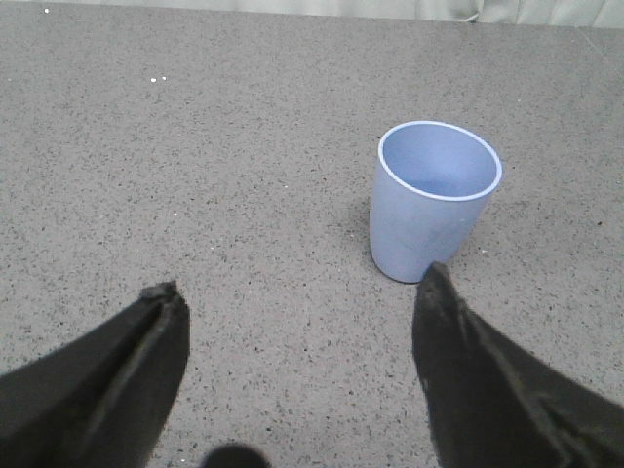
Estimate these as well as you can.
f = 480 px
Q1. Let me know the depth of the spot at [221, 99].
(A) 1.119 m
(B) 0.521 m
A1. B

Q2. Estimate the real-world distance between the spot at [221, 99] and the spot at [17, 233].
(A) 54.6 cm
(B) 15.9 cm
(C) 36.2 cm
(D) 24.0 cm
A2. D

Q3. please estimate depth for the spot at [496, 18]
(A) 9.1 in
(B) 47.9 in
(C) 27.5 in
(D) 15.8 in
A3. C

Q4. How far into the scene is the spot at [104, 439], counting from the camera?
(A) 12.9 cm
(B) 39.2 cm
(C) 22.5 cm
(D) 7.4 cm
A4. D

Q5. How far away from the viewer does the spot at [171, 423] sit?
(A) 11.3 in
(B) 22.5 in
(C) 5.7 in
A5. A

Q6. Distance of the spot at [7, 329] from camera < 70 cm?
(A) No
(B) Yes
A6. B

